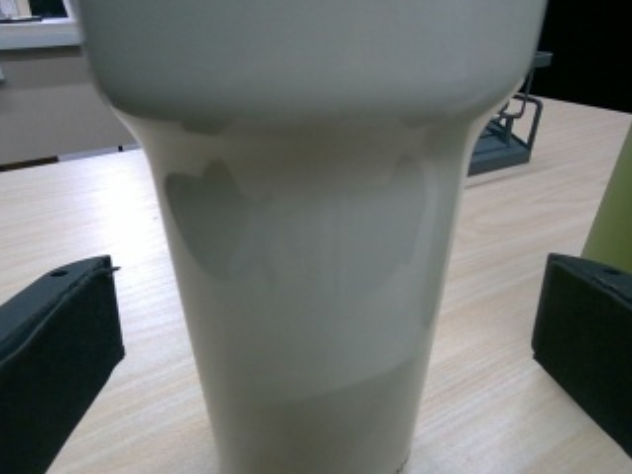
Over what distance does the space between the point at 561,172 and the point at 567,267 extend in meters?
0.40

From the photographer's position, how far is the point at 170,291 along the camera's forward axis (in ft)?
0.85

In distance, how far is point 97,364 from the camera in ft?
0.27

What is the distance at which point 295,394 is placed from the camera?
10.9cm

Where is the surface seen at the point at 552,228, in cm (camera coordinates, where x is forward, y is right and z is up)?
(33.1, 17.7, 0.7)

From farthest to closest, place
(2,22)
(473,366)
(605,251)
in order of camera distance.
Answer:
(2,22) > (473,366) > (605,251)

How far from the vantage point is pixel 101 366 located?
8.3 cm

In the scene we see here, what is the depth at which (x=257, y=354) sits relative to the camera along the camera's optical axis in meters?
0.10

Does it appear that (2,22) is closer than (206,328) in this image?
No

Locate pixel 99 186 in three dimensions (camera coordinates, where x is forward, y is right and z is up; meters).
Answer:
(0.412, -0.214, 0.050)

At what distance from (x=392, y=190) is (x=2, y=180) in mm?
495

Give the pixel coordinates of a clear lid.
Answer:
[313, 60]

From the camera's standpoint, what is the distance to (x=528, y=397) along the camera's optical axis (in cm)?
19.3

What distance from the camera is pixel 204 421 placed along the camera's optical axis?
181 mm

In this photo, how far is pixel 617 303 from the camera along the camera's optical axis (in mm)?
76

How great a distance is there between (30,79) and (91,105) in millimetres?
191

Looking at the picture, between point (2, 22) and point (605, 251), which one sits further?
point (2, 22)

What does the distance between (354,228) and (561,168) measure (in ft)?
1.41
